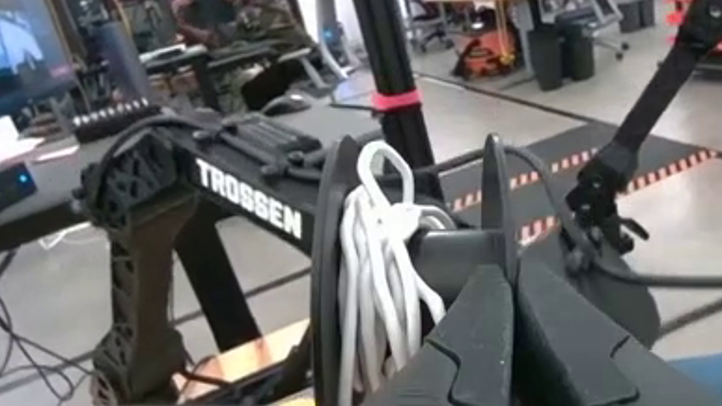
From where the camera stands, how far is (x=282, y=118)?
4.631ft

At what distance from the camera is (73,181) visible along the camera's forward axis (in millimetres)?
1063

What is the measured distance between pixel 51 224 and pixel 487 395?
103.2cm

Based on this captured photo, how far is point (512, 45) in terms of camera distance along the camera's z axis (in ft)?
16.253

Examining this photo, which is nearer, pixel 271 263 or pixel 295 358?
pixel 295 358

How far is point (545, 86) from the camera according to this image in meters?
4.487

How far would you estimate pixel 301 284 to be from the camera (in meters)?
2.767

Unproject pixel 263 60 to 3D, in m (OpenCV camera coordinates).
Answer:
(-0.540, -0.818, 3.560)

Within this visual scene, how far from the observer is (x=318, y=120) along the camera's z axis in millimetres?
1307

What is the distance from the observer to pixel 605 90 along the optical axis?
155.59 inches

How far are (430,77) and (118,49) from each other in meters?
4.508

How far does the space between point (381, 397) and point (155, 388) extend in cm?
68.5

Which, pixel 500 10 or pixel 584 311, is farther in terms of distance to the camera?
pixel 500 10

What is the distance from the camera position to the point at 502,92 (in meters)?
4.649

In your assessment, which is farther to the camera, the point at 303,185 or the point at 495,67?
the point at 495,67

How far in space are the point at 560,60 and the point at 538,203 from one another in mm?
2223

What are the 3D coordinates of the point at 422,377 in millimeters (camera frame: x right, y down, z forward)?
(7, 18, 64)
